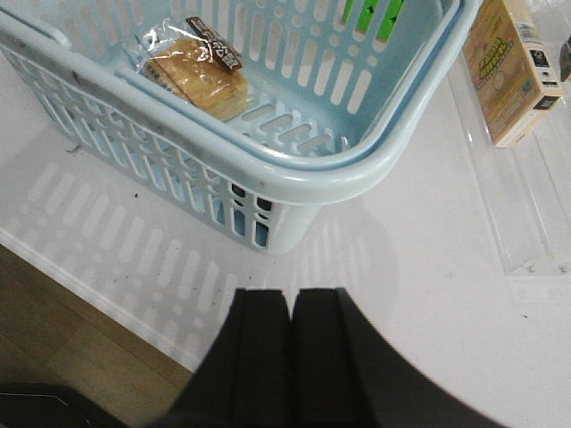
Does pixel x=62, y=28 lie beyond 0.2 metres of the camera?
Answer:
Yes.
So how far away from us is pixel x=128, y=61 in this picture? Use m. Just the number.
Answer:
0.451
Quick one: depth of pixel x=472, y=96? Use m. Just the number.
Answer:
0.501
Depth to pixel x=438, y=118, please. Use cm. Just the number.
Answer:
48.4
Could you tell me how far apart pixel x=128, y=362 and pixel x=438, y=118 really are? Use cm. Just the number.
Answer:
90.5
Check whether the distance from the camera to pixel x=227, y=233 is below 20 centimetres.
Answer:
No.
